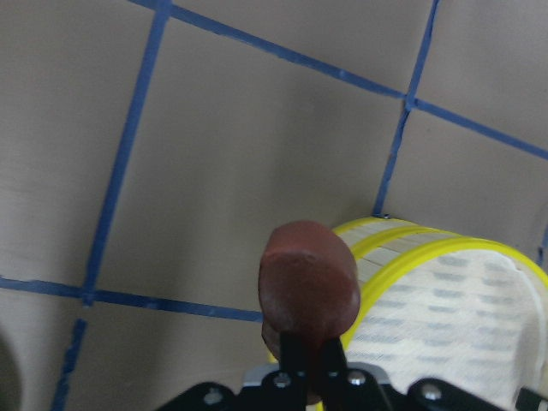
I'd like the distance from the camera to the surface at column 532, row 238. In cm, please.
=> 47.5 cm
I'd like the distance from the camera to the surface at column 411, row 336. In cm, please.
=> 32.2 cm
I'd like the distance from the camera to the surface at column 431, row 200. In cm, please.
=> 42.3 cm
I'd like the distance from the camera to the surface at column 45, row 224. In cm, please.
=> 31.2 cm
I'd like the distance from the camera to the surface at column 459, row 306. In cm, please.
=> 33.3 cm
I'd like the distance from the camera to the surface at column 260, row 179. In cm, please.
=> 36.2 cm
